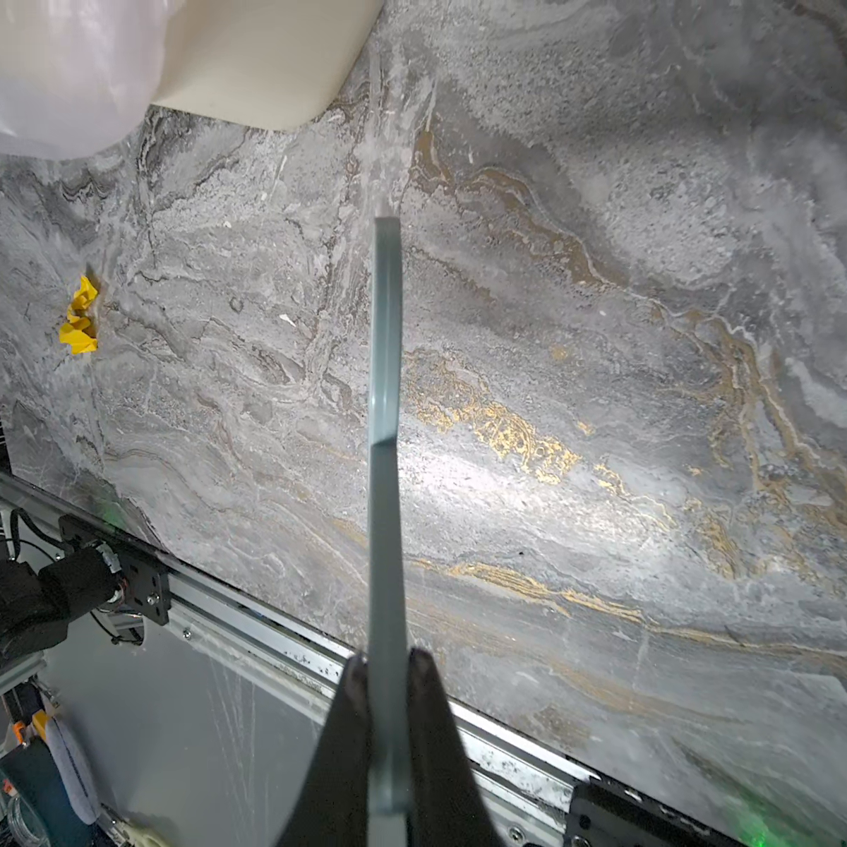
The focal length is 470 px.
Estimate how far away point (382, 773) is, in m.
0.07
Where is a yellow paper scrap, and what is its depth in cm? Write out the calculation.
Position in the image: (77, 330)
Edges: (78, 289), (78, 354)
Span in pixels = 354 - 289 = 65 px
True span ≈ 6.2 cm
Distance = focal length · true span / span in pixels = 470 · 6.2 / 65 = 44.8 cm
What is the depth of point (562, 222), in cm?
23.4
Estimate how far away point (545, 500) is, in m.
0.27
